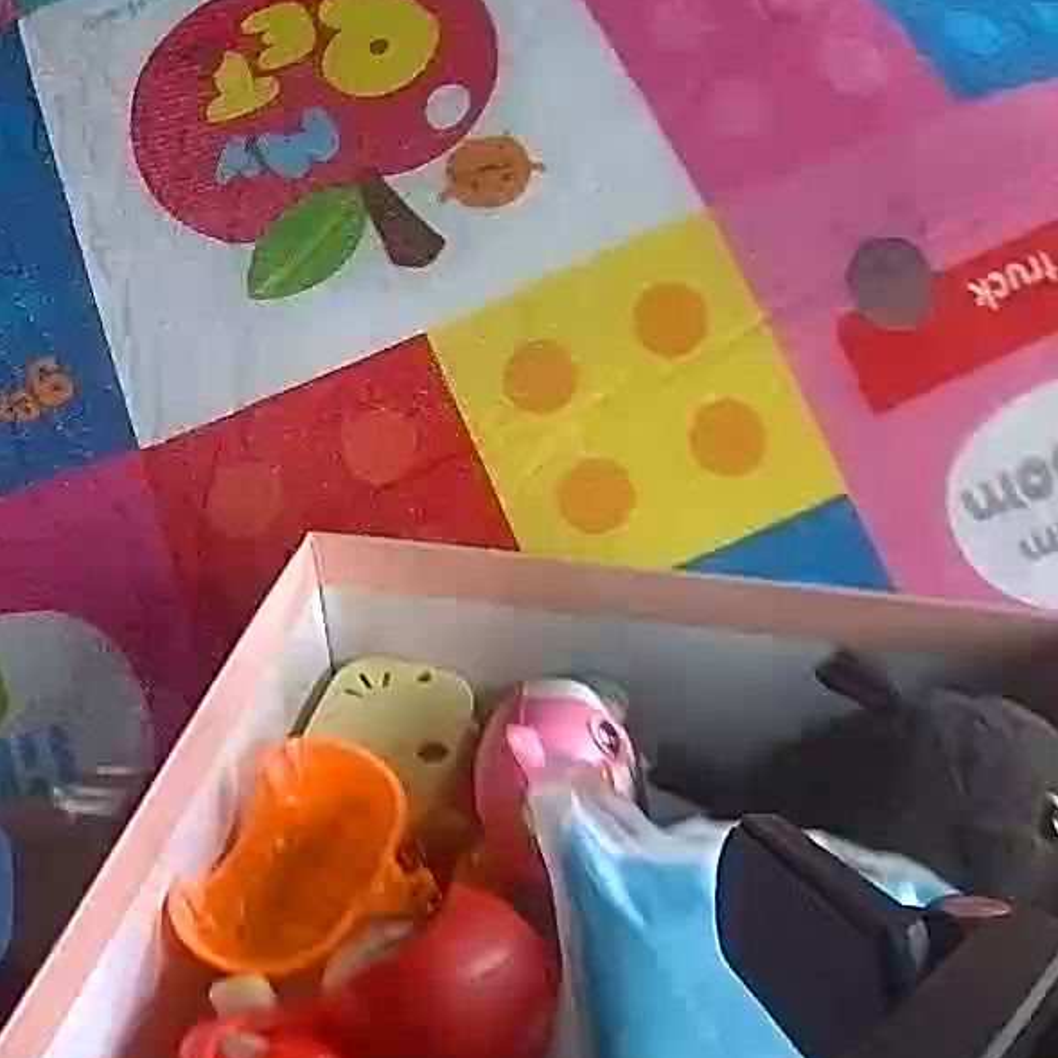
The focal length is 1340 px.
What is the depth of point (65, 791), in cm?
37.0
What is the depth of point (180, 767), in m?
0.28
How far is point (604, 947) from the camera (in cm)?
19.7
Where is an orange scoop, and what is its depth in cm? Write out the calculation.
Pixel: (317, 861)
Endpoints: (171, 922), (404, 798)
Size in pixels = √((404 − 171)² + (922 − 798)²) = 264 px
True size ≈ 5.8 cm
Depth = focal length × true size / size in pixels = 1340 × 5.8 / 264 = 29.4 cm
